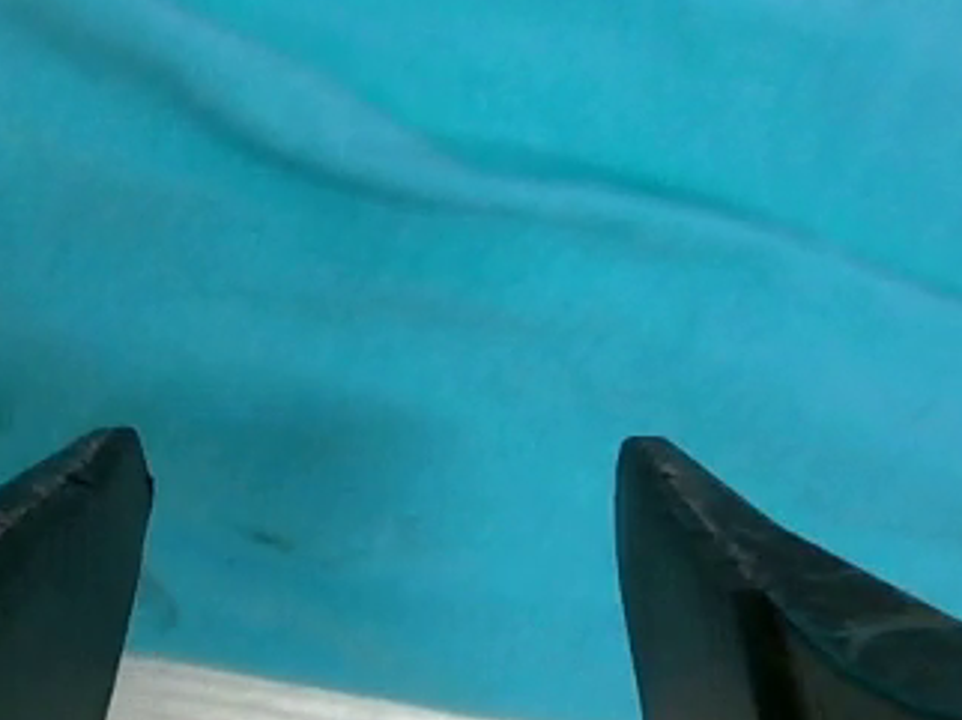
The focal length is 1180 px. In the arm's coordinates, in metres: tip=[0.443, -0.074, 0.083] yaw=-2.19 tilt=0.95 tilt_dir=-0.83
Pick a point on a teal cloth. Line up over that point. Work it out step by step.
Teal cloth: pixel (183, 34)
Going straight down, the gripper lands at: (293, 434)
Offset right in the image ≈ -0.020 m
Offset up in the image ≈ 0.068 m
Image right, in the arm's axes = (cos(yaw), sin(yaw)) = (cos(-2.19), sin(-2.19)) = (-0.580, -0.814)
Image up, in the arm's axes = (-sin(yaw), cos(yaw)) = (0.814, -0.580)
Move = offset right · image right + offset up · image up = -0.020 · (-0.580, -0.814) + 0.068 · (0.814, -0.580) = (0.067, -0.023) m
Goal = tip + move = (0.443, -0.074) + (0.067, -0.023) = (0.510, -0.097) m
Length of the move = √(0.067² + (-0.023)²) = 0.071 m
Lined up before the move (within 0.02 m)? 0.071 ≥ 0.02, so no
